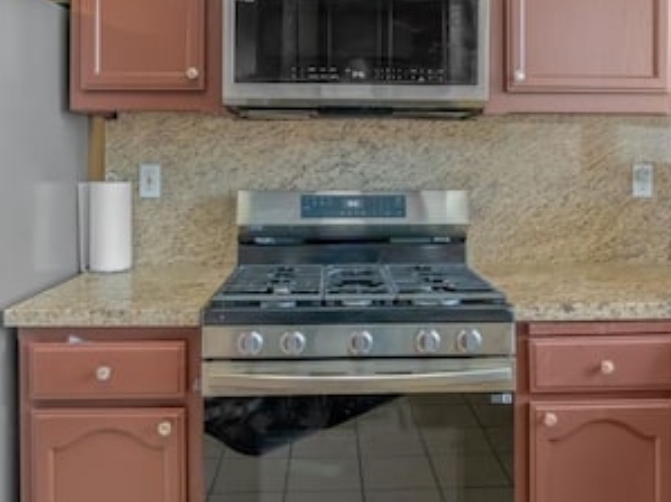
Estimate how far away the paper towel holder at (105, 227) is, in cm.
213.5
